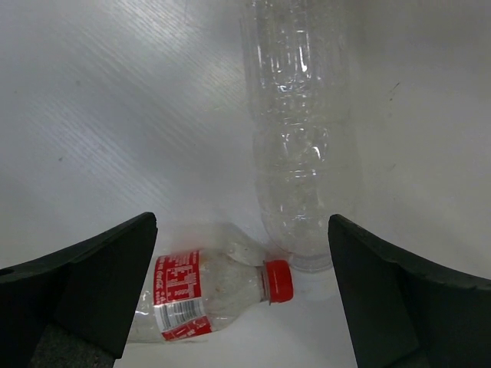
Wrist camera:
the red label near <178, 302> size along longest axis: 5.6 centimeters
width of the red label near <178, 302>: 3.0 centimeters
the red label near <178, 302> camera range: 19.1 centimeters
